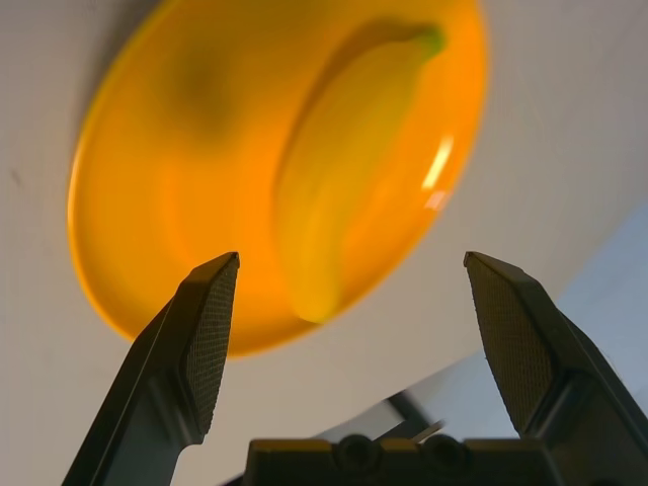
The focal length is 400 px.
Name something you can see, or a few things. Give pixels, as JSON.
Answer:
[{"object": "yellow banana", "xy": [339, 171]}]

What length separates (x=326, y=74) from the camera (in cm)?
16.3

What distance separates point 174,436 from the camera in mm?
86

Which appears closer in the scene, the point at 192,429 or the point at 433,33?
the point at 192,429

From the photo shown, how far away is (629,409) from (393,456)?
1.70 inches

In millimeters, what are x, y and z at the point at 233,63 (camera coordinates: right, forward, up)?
(-30, 141, 64)

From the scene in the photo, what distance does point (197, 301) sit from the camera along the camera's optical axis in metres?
0.10

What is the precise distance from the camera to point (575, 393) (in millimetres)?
76

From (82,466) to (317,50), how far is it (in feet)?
0.49

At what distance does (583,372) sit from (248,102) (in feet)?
0.44

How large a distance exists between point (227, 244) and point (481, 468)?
15.0cm

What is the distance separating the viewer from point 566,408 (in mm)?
78

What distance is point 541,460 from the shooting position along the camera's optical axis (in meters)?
0.06

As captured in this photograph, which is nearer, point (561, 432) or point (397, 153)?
point (561, 432)

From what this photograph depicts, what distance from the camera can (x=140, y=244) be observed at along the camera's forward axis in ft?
0.52

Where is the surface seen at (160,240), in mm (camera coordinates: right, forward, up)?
(-66, 165, 1)

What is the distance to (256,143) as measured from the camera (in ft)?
0.55

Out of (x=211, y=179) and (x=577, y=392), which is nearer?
(x=577, y=392)
